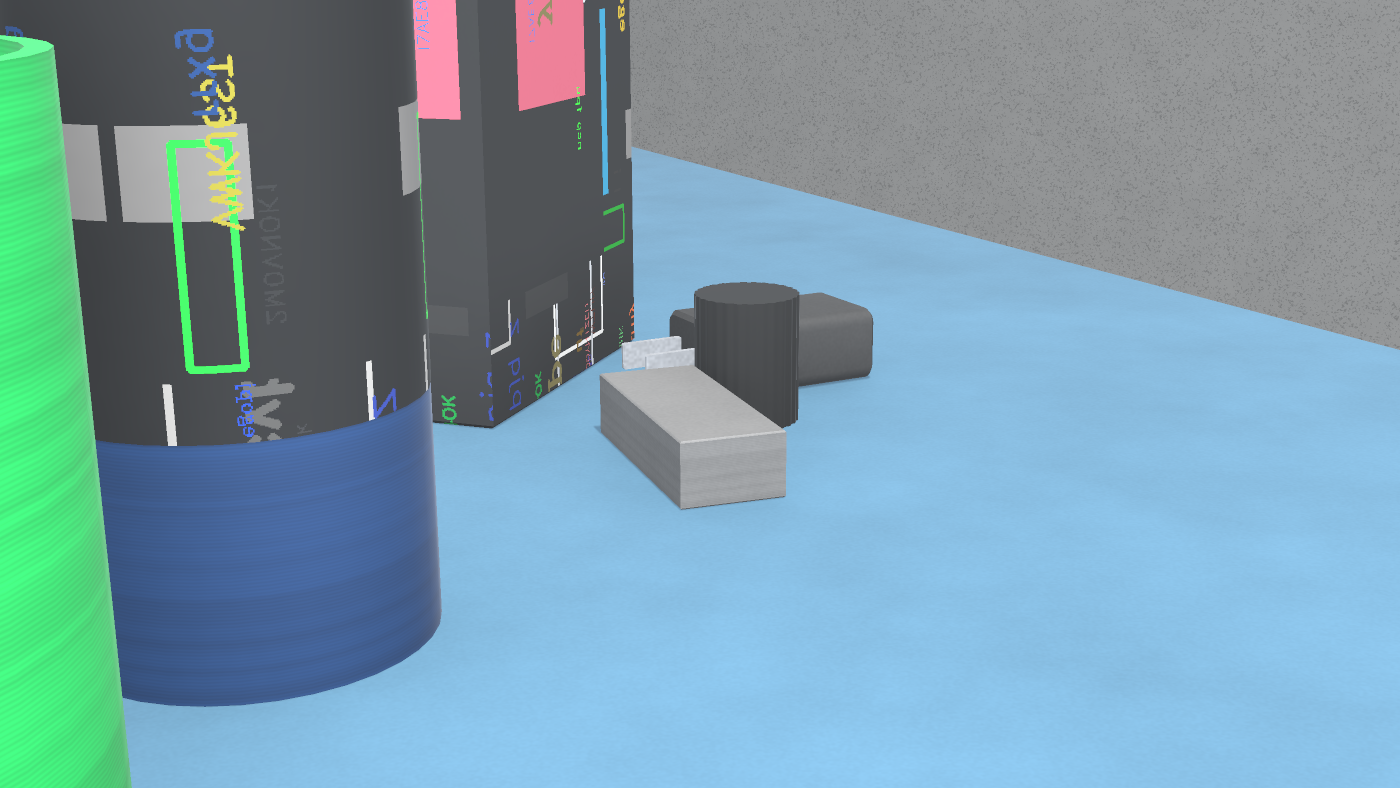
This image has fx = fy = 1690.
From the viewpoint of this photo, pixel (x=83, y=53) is 0.223m away.
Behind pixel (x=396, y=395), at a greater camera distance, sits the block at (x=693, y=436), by 0.076m.
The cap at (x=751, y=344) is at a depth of 0.373m.
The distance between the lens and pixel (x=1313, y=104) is 2.510m.
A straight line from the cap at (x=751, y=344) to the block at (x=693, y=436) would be 0.050m long.
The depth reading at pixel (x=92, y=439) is 0.193m.
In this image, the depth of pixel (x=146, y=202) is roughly 0.227m.
